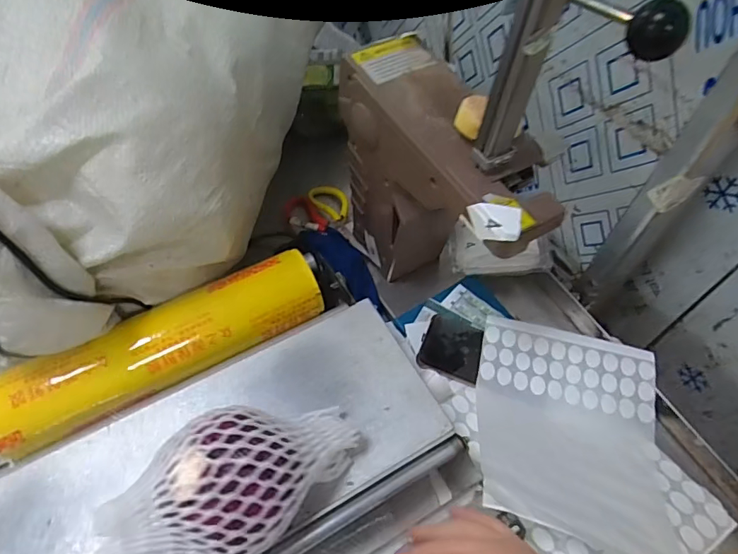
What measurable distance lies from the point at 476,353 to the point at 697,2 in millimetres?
415

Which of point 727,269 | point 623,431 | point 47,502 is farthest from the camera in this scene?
point 727,269

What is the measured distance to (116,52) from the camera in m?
0.443

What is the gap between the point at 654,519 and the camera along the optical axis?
0.483 metres

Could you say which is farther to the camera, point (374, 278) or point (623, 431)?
point (374, 278)

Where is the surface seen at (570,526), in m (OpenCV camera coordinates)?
(0.181, 0.224, 0.428)

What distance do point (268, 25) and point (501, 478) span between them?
561 millimetres

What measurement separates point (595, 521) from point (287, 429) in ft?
0.989

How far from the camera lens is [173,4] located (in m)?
0.508

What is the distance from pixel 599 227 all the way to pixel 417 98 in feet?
1.047

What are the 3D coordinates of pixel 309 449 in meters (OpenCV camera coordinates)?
(-0.049, 0.143, 0.394)

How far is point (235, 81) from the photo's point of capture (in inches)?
20.49

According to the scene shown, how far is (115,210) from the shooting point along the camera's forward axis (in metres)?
0.439

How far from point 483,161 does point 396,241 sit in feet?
0.674

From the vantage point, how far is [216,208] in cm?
49.2

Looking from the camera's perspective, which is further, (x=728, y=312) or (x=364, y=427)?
(x=728, y=312)

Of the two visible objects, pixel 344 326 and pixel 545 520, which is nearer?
pixel 545 520

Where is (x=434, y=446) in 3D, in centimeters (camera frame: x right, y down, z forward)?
(6.3, 16.4, 45.9)

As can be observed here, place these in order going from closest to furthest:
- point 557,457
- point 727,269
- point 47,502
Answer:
point 47,502, point 557,457, point 727,269

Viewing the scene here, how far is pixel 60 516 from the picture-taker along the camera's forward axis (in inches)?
16.39

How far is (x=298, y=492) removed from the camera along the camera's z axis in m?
0.374

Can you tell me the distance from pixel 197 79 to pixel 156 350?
28.7cm

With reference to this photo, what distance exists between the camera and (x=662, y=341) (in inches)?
30.71
